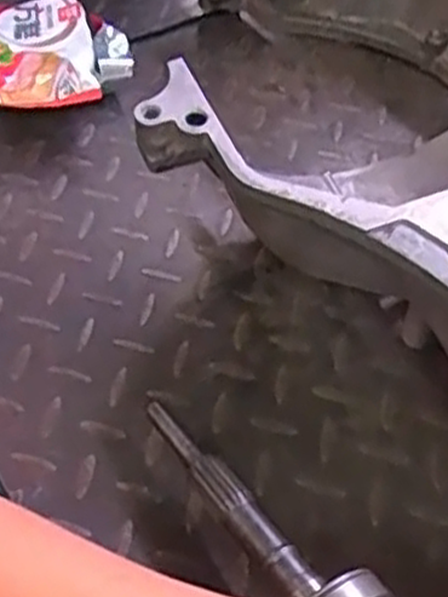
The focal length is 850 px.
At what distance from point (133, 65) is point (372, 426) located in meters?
0.314

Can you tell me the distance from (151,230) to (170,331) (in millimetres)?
79

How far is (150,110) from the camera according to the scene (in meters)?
0.390

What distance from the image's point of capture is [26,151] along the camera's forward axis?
0.553 meters

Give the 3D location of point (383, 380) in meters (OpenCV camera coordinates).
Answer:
(0.083, 0.043, 0.447)

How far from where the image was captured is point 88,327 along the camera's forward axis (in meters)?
0.463

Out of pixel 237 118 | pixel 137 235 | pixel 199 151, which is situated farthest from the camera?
pixel 237 118

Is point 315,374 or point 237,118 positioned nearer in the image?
point 315,374

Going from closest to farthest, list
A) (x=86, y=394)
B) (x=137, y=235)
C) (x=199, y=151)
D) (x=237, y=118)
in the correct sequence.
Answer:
(x=199, y=151) → (x=86, y=394) → (x=137, y=235) → (x=237, y=118)

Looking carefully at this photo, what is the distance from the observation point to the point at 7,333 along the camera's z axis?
1.498 feet

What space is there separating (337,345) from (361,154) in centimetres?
16.4

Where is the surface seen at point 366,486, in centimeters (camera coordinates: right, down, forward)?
(6.8, 9.0, 40.7)

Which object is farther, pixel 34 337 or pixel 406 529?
pixel 34 337

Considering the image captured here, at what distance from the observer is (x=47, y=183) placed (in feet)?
1.760

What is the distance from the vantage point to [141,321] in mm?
465

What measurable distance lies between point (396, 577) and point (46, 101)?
36.7cm

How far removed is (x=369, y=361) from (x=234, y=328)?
0.075 metres

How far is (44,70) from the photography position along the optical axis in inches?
22.96

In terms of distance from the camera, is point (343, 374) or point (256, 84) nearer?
point (343, 374)

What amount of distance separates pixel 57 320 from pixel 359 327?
0.547 ft

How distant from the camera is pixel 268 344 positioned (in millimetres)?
459

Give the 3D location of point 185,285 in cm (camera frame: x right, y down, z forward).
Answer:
(-2.2, -0.7, 48.8)

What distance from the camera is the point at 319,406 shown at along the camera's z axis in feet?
1.431
